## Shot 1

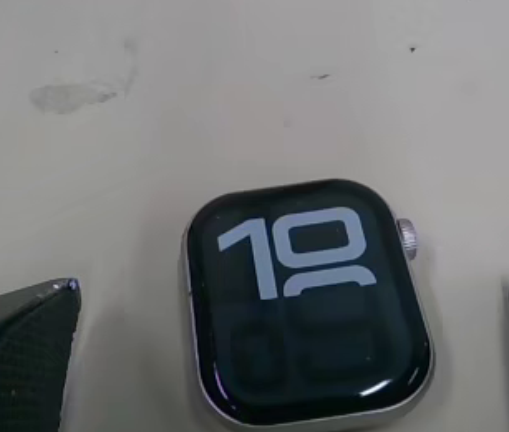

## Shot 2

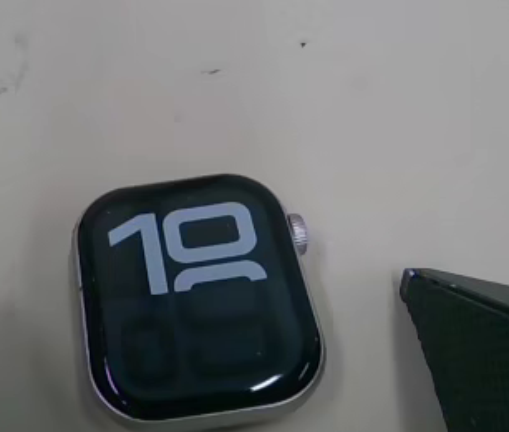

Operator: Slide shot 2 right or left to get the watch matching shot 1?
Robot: Right.
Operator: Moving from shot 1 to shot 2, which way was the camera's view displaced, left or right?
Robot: Right.
